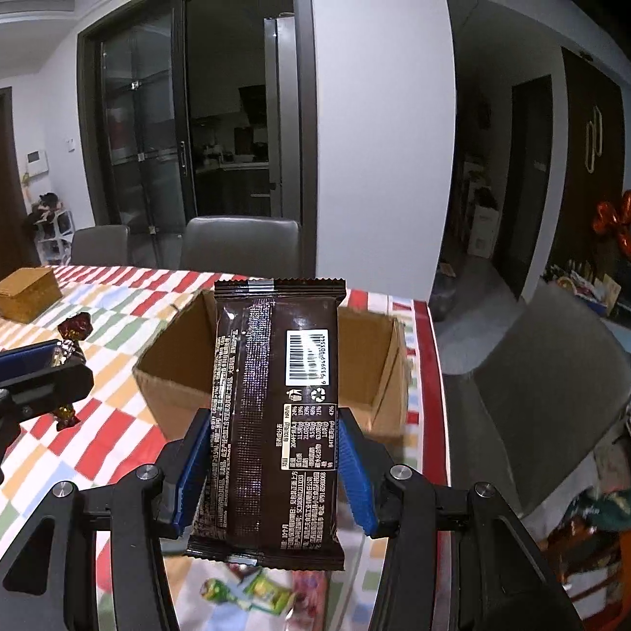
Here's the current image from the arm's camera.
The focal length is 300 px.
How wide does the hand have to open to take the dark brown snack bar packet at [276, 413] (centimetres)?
4.7 centimetres or so.
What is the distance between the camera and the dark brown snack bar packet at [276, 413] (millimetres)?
106 millimetres or so.
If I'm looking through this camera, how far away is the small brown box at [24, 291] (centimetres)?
Around 56.4 centimetres.
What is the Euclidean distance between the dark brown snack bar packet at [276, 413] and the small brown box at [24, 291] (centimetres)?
It comes to 79.7 centimetres.
